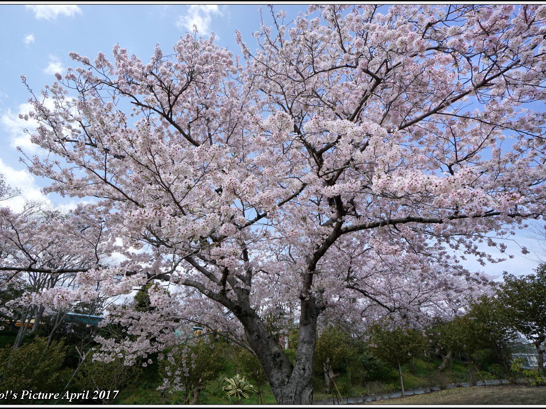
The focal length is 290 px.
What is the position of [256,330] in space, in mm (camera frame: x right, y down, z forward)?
(-333, 2476, 5588)

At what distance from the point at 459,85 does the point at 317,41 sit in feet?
9.57

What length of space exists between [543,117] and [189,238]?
646cm

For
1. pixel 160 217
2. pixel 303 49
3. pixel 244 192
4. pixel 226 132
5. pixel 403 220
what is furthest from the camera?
pixel 226 132

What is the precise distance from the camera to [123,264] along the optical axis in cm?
609

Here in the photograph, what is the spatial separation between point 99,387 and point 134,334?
419 cm

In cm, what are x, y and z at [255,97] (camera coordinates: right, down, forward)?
(-46, -280, 745)

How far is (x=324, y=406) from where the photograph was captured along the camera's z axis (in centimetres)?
454

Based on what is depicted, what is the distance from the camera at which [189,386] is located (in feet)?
33.1

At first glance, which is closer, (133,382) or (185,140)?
(185,140)

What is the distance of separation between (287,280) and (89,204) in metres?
5.17

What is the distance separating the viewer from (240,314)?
5593mm

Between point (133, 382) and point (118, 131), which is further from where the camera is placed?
point (133, 382)

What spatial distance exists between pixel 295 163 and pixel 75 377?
39.5 ft

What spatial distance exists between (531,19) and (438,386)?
51.4ft

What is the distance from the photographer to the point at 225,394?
13337mm

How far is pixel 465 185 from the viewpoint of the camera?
3.50 metres

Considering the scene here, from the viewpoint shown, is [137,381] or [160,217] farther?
[137,381]

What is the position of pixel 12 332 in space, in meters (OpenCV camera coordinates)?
(-16.48, 8.09, 17.64)

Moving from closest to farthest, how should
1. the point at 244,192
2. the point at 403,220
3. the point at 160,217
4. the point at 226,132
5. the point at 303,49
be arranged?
the point at 160,217
the point at 244,192
the point at 403,220
the point at 303,49
the point at 226,132

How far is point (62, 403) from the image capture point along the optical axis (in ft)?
34.7

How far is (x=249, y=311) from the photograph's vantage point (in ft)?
18.6

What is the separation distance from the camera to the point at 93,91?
5917 mm
